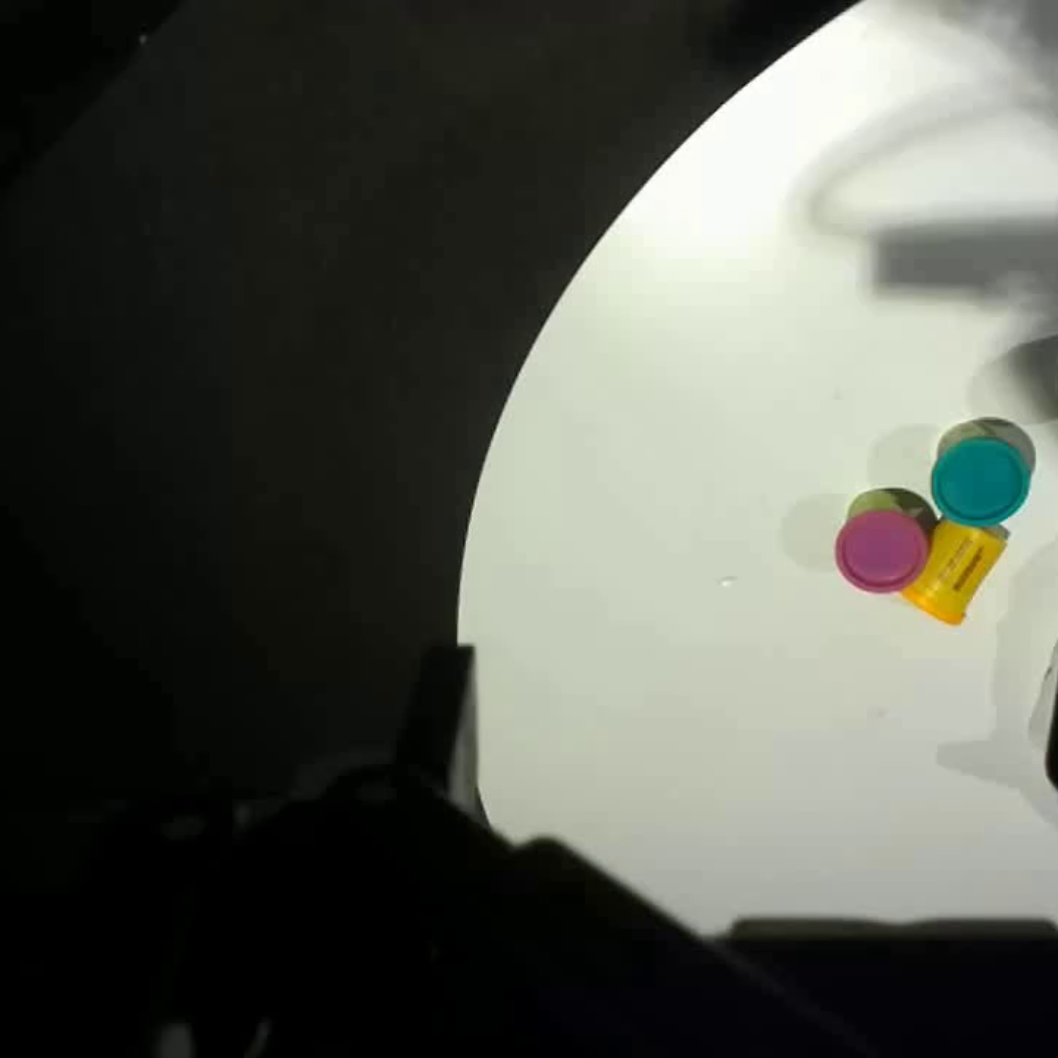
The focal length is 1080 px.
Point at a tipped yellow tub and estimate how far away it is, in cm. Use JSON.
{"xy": [955, 575], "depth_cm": 62.2}
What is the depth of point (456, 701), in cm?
13.6
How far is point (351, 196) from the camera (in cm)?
149.5
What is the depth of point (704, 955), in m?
0.085
